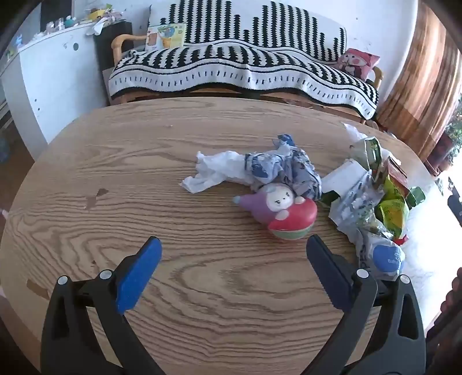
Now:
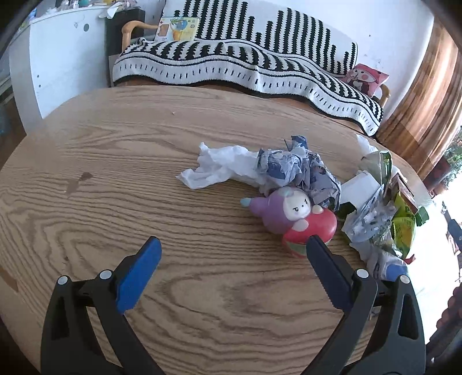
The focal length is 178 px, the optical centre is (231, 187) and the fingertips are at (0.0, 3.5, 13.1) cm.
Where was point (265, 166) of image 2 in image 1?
[250, 168]
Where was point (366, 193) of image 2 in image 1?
[351, 180]
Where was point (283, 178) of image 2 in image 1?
[266, 177]
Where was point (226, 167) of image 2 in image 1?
[218, 172]
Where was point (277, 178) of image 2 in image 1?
[261, 177]
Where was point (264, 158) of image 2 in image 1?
[248, 161]
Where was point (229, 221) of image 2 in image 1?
[226, 216]
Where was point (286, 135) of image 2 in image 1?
[275, 133]
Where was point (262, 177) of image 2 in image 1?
[249, 177]
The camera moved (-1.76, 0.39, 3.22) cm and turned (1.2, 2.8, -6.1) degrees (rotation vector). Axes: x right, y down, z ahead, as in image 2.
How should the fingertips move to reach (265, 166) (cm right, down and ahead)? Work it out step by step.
In image 1: (250, 168)
Lens distortion: small
Corrected for the turn = (250, 168) rotated by (-1.2, -2.8, 6.1) degrees = (243, 173)
Parallax in x = 243 - 265 = -22 px
Pixels from centre = 243 - 231 = 12 px
Depth = (focal length · move right - pixels from centre · move ahead) / parallax = (178 · (-1.76) - 12 · 3.22) / (-22) = (-313.28 - 38.64) / (-22) = -351.92 / (-22) = 16.0 cm
Right of the camera = (x - centre x) · depth / focal length = (265 - 231) · 16.0 / 178 = 3.1 cm
Down from the camera = (y - centre y) · depth / focal length = (166 - 187) · 16.0 / 178 = -1.9 cm
Offset = (right, down, depth) - fingertips = (3.1, -1.9, 16.0) - (0.0, 3.5, 13.1) = (3.1, -5.4, 2.9) cm
Would closing now pinch that exact spot? no
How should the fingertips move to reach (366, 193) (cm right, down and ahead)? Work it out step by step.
In image 1: (351, 180)
Lens distortion: too large to triangulate
Depth by eye ≈ 17.4 cm
Right of the camera ≈ 16.7 cm
Down from the camera ≈ 0.8 cm
Offset = (right, down, depth) - fingertips = (16.7, 0.8, 17.4) - (0.0, 3.5, 13.1) = (16.7, -2.7, 4.3) cm
Would closing now pinch that exact spot? no
